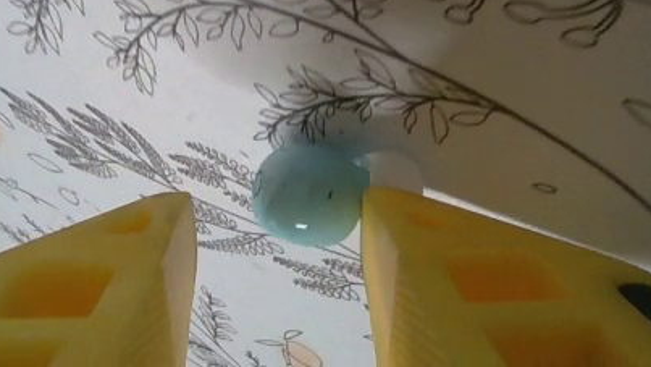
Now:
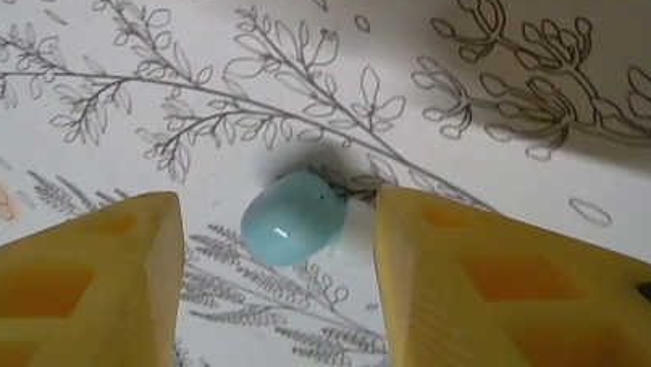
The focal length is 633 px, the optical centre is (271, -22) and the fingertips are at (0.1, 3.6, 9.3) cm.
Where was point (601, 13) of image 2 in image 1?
out of view
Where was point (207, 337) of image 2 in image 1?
[205, 266]
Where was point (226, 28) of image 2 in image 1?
out of view
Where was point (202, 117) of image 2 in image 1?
[160, 13]
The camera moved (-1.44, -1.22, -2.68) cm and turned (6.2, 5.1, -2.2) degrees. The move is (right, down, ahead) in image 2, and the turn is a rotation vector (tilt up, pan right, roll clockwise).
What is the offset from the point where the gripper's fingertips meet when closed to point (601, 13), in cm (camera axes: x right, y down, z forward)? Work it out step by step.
Same point in image 1: out of view, so can't triangulate
Depth ≈ 8.8 cm
Right of the camera = (x - centre x) * depth / focal length = (601 - 271) * 8.8 / 633 = 4.6 cm
Down from the camera = (y - centre y) * depth / focal length = (13 - (-22)) * 8.8 / 633 = 0.5 cm
Offset = (right, down, depth) - fingertips = (4.6, 0.5, 8.8) - (0.1, 3.6, 9.3) = (4.5, -3.1, -0.5) cm
Between the fingers? no
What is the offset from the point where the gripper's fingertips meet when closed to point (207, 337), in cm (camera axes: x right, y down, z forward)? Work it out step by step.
Same point in image 1: (205, 266)
Lens distortion: small
With the camera's turn undone = (205, 266) rotated by (-6.2, -5.1, 2.2) degrees = (128, 354)
Shift in x = 128 - 207 = -79 px
Pixels from centre = 128 - 271 = -143 px
Depth = (focal length * move right - pixels from centre * move ahead) / shift = (633 * (-1.44) - (-143) * (-2.68)) / (-79) = (-911.52 - 383.24) / (-79) = -1294.76 / (-79) = 16.4 cm
Right of the camera = (x - centre x) * depth / focal length = (207 - 271) * 16.4 / 633 = -1.7 cm
Down from the camera = (y - centre y) * depth / focal length = (337 - (-22)) * 16.4 / 633 = 9.3 cm
Offset = (right, down, depth) - fingertips = (-1.7, 9.3, 16.4) - (0.1, 3.6, 9.3) = (-1.8, 5.7, 7.1) cm
Between the fingers? no
